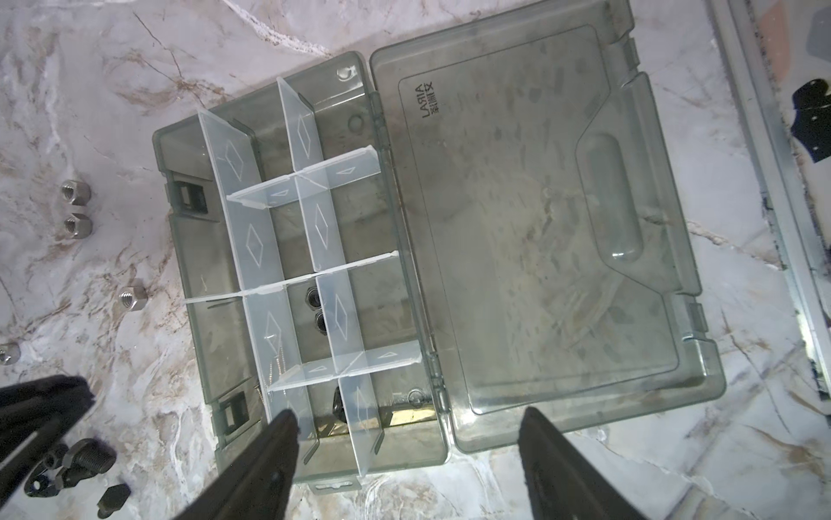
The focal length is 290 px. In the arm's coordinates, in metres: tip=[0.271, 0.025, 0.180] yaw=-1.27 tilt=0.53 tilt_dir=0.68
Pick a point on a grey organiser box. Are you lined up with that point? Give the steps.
Grey organiser box: at (463, 201)
Where the gripper would land: (447, 324)
Error right in the picture: about 0.014 m
Error up in the picture: about 0.100 m
Picture right, in the arm's axes = (cos(yaw), sin(yaw)) = (cos(-1.27), sin(-1.27)) = (0.296, -0.955)
Picture up, in the arm's axes = (-sin(yaw), cos(yaw)) = (0.955, 0.296)
Move = error right * picture right + error up * picture up = 0.014 * (0.296, -0.955) + 0.100 * (0.955, 0.296) = (0.100, 0.016) m
Target = tip + move = (0.271, 0.025) + (0.100, 0.016) = (0.371, 0.041) m
Distance to move = sqrt(0.100^2 + 0.016^2) = 0.101 m
Lined up (within 0.02 m)? 0.101 >= 0.02, so no
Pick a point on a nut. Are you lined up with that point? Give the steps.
Nut: at (76, 192)
Where the gripper would land: (447, 324)
Error right in the picture: about -0.400 m
Error up in the picture: about 0.123 m
Picture right, in the arm's axes = (cos(yaw), sin(yaw)) = (cos(-1.27), sin(-1.27)) = (0.296, -0.955)
Picture up, in the arm's axes = (-sin(yaw), cos(yaw)) = (0.955, 0.296)
Move = error right * picture right + error up * picture up = -0.400 * (0.296, -0.955) + 0.123 * (0.955, 0.296) = (-0.001, 0.418) m
Target = tip + move = (0.271, 0.025) + (-0.001, 0.418) = (0.270, 0.443) m
Distance to move = sqrt((-0.001)^2 + 0.418^2) = 0.418 m
Lined up (within 0.02 m)? 0.418 >= 0.02, so no
